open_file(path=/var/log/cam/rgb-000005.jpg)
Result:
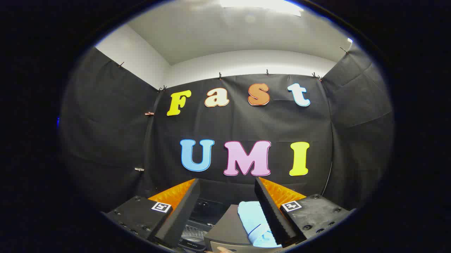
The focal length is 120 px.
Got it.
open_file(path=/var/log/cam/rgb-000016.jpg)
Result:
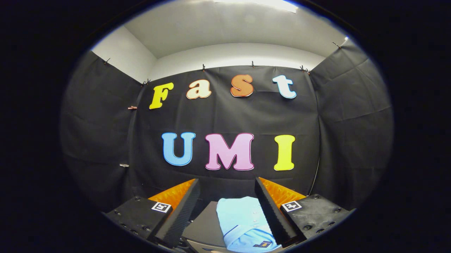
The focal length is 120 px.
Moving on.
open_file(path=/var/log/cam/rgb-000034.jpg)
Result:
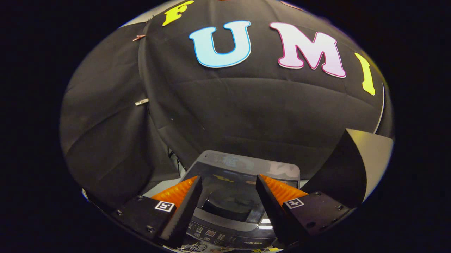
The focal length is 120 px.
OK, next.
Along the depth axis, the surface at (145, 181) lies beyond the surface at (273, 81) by 17 inches.
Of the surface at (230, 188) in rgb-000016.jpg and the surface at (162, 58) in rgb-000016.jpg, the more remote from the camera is the surface at (162, 58) in rgb-000016.jpg.
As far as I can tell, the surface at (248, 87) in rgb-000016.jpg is 36 inches from the camera.
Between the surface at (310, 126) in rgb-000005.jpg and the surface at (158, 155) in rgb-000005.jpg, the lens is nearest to the surface at (310, 126) in rgb-000005.jpg.
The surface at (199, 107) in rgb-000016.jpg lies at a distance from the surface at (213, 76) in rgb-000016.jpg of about 16 inches.
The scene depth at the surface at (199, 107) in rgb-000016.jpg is 37 inches.
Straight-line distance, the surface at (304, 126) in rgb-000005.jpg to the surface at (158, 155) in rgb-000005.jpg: 56 inches.
